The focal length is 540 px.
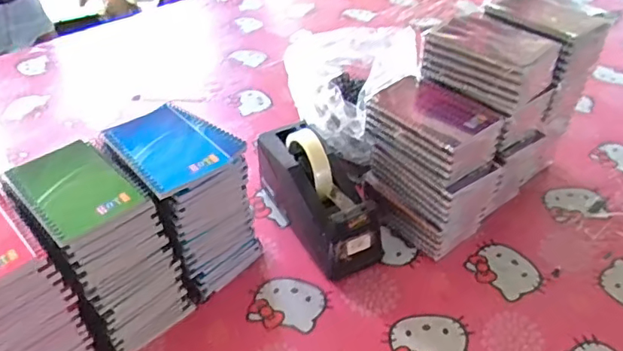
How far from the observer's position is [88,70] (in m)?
1.02

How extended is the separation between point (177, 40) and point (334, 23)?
0.36 m

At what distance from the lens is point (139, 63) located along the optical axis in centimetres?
104.0

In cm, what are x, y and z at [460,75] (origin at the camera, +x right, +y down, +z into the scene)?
(17.4, -11.7, 62.9)

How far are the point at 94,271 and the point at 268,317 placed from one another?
19.6 centimetres

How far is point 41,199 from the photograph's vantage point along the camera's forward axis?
494 mm

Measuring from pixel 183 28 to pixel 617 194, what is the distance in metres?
0.89

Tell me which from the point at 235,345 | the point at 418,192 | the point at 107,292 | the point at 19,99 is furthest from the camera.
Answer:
the point at 19,99

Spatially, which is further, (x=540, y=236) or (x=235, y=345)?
(x=540, y=236)

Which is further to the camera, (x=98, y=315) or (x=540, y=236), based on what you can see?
(x=540, y=236)

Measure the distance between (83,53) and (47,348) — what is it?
0.75 meters

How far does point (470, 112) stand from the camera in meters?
0.64

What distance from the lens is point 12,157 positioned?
83.6 centimetres

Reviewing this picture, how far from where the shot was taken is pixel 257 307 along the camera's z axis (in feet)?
1.99

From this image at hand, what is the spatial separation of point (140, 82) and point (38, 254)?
0.60 m

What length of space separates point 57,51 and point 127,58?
0.16 meters

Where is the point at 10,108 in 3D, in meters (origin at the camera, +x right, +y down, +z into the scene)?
(-0.525, -0.116, 0.937)

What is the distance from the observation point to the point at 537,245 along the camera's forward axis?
675 millimetres

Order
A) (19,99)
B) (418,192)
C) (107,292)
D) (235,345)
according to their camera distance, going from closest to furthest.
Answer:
(107,292)
(235,345)
(418,192)
(19,99)

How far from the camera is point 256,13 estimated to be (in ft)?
4.16

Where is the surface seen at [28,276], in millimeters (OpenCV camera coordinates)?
(-235, 84, 446)

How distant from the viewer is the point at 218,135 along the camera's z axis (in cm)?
57.1
